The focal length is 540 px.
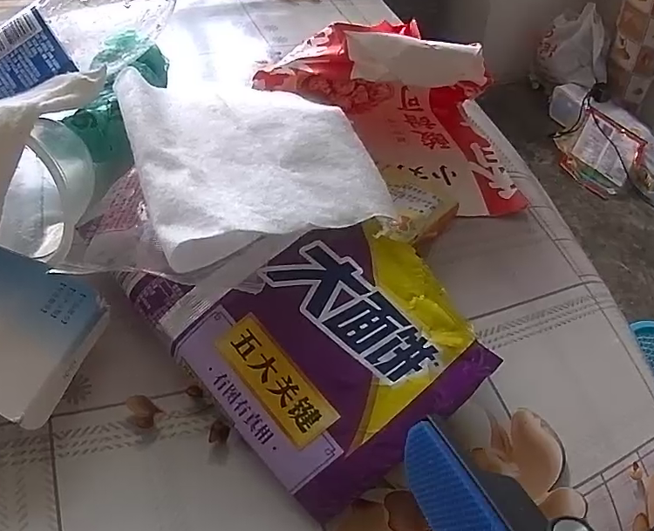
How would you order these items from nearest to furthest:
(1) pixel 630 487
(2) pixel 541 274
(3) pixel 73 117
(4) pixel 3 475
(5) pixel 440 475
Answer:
(5) pixel 440 475, (4) pixel 3 475, (1) pixel 630 487, (3) pixel 73 117, (2) pixel 541 274

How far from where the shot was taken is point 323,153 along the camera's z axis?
24.9 centimetres

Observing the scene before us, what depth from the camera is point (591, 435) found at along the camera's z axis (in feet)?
0.766

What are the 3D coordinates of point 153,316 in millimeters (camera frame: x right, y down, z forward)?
(-72, 21, 216)

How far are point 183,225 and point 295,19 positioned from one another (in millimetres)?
363

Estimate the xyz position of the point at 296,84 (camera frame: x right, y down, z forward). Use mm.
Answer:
(-16, -114, 325)

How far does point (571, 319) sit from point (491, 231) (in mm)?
73

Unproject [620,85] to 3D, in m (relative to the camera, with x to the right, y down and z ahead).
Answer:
(0.939, -0.537, 1.416)

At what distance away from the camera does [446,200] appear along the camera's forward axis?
311 millimetres

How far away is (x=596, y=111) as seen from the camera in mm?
1281

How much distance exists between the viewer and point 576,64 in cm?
138.7

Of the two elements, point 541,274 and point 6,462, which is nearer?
point 6,462

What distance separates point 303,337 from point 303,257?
0.114ft

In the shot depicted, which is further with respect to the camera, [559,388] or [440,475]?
[559,388]

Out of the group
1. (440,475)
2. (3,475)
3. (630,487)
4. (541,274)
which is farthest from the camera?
(541,274)

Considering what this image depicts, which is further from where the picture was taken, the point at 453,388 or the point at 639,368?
the point at 639,368

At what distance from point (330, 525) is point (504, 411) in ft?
0.323

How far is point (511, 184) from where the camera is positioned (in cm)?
34.7

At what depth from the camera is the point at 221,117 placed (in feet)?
0.865

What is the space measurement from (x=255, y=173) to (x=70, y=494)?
6.19 inches

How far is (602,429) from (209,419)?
19.2cm

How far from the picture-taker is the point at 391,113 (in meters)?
0.380

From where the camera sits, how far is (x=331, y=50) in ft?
0.991
